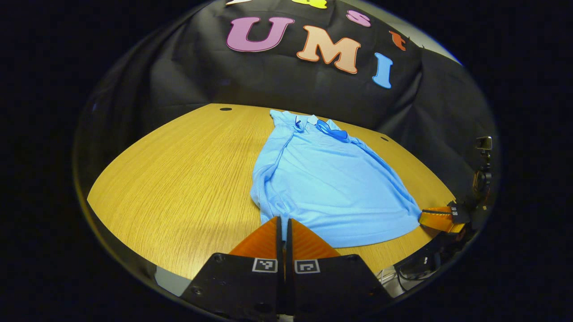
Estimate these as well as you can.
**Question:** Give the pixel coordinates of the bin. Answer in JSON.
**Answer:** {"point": null}

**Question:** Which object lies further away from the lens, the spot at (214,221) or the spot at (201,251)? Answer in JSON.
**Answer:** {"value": "spot at (214,221)"}

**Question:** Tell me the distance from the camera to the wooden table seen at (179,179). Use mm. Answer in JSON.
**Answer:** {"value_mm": 176}

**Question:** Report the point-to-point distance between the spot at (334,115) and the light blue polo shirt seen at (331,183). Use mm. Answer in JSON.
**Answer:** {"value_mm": 625}

